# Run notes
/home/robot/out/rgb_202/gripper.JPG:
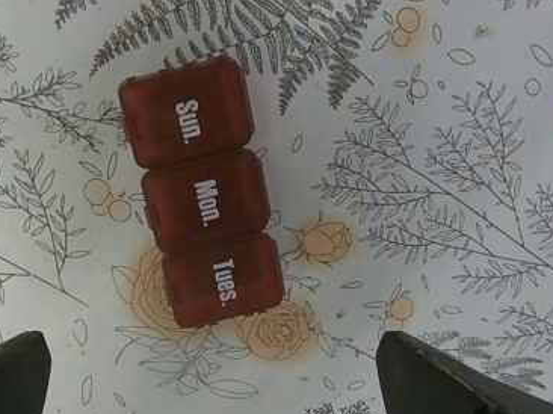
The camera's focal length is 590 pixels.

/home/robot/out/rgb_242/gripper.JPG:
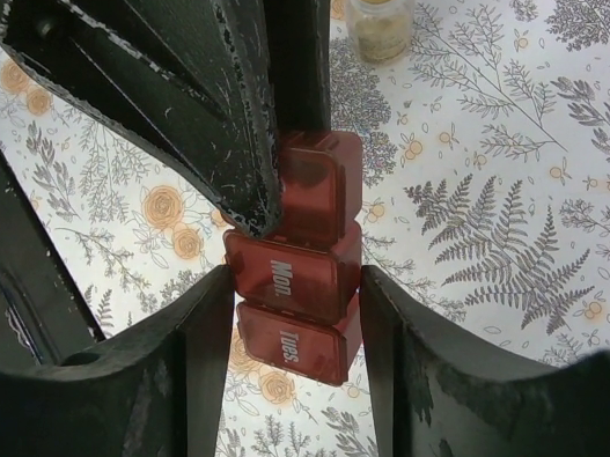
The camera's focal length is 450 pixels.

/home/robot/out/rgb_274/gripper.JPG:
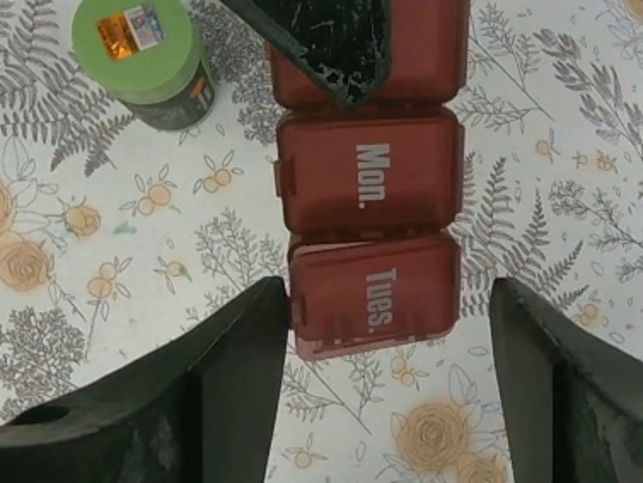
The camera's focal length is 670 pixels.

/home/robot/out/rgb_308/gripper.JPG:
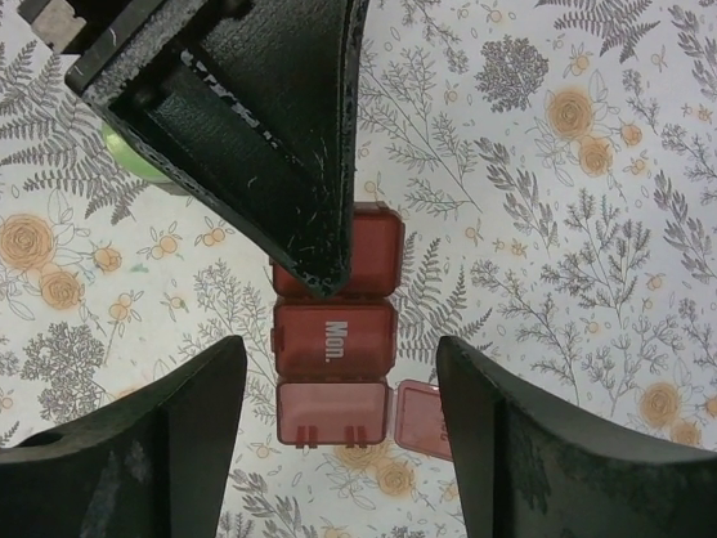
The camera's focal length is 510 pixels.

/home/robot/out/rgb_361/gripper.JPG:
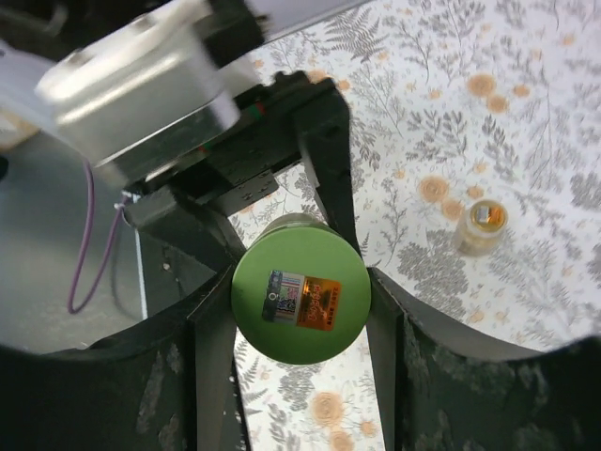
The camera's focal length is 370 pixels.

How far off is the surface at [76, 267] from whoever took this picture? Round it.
The surface at [76, 267] appears at a camera distance of 62 centimetres.
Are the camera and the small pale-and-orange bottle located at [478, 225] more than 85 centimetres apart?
no
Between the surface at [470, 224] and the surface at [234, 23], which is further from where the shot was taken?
In this photo, of the surface at [234, 23] and the surface at [470, 224], the more distant one is the surface at [470, 224].
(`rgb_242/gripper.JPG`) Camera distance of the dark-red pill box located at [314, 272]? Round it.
The dark-red pill box located at [314, 272] lies at roughly 13 centimetres from the camera.
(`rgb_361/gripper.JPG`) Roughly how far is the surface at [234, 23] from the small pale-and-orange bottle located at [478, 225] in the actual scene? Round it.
From the surface at [234, 23] to the small pale-and-orange bottle located at [478, 225] it is 37 centimetres.
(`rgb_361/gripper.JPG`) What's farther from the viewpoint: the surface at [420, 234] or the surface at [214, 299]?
Measured from the camera, the farther of the surface at [420, 234] and the surface at [214, 299] is the surface at [420, 234].
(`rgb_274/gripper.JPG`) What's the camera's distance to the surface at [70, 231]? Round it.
Judging by eye, the surface at [70, 231] is 39 centimetres from the camera.
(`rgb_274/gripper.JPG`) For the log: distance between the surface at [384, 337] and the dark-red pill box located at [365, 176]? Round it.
From the surface at [384, 337] to the dark-red pill box located at [365, 176] it is 4 centimetres.
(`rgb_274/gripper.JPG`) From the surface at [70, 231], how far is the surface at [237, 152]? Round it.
distance from the surface at [70, 231] to the surface at [237, 152] is roughly 10 centimetres
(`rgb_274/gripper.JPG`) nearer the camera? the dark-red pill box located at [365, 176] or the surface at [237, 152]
Of the dark-red pill box located at [365, 176] and the surface at [237, 152], nearest the camera position is the dark-red pill box located at [365, 176].
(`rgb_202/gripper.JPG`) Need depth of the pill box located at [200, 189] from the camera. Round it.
Relative to the camera, the pill box located at [200, 189] sits at a depth of 19 centimetres.
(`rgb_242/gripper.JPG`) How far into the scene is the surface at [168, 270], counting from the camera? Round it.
The image puts the surface at [168, 270] at a depth of 41 centimetres.
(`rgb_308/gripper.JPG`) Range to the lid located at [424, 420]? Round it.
The lid located at [424, 420] is at a depth of 17 centimetres.
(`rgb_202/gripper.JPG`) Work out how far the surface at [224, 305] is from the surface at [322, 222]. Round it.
Taking depth into account, the surface at [224, 305] and the surface at [322, 222] are 5 centimetres apart.
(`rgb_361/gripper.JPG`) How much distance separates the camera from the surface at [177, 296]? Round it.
The range from the camera to the surface at [177, 296] is 56 centimetres.
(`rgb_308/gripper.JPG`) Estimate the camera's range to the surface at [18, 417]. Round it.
The depth of the surface at [18, 417] is 35 centimetres.
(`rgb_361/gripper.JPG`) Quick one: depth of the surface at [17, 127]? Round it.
Looking through the camera, the surface at [17, 127] is about 72 centimetres away.
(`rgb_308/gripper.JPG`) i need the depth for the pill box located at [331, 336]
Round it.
The distance from the camera to the pill box located at [331, 336] comes out to 16 centimetres.
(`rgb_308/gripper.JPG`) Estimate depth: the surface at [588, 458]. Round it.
The camera depth at the surface at [588, 458] is 6 centimetres.
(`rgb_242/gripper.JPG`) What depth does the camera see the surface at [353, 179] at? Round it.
The distance from the camera to the surface at [353, 179] comes out to 12 centimetres.
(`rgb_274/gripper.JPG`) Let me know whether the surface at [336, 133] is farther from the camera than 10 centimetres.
yes
